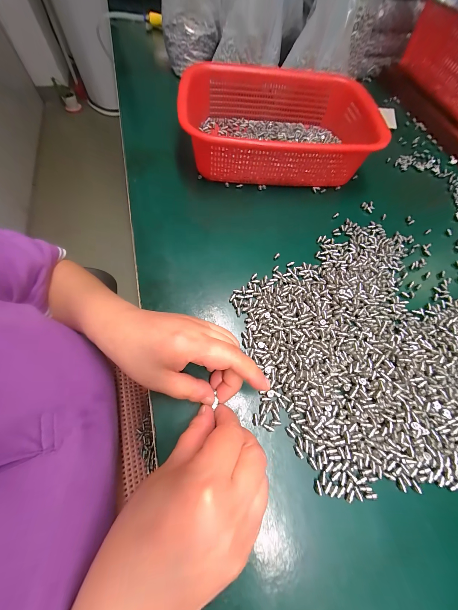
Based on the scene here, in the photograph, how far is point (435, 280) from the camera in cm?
28.7

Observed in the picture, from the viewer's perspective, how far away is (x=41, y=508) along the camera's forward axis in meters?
0.150

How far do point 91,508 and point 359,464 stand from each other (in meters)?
0.223

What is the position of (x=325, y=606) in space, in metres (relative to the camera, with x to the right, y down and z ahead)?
(0.068, 0.214, 0.156)

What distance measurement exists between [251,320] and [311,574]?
20.2cm

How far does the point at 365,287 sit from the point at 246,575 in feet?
0.933

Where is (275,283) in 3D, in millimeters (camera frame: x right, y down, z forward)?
(56, -26, 265)

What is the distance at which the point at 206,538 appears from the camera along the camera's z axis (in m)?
0.112

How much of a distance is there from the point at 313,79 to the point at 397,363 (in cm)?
44.9

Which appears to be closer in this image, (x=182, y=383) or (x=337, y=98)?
(x=182, y=383)

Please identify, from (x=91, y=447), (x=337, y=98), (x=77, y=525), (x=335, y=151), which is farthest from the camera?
(x=337, y=98)

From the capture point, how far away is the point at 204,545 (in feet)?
0.366

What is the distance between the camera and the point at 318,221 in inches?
13.27

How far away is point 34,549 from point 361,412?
0.262 meters

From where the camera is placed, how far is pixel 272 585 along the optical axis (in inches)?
6.21

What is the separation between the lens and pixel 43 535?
146 millimetres

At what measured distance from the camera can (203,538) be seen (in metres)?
0.112

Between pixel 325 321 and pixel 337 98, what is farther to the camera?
pixel 337 98

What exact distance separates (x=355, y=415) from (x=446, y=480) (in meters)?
0.086

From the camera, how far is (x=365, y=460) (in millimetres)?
191

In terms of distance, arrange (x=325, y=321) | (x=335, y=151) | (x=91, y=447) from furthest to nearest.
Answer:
(x=335, y=151) > (x=325, y=321) > (x=91, y=447)

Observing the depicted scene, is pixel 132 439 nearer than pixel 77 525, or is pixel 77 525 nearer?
pixel 77 525

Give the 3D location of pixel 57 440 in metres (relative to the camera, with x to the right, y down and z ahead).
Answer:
(-0.135, 0.107, 0.173)
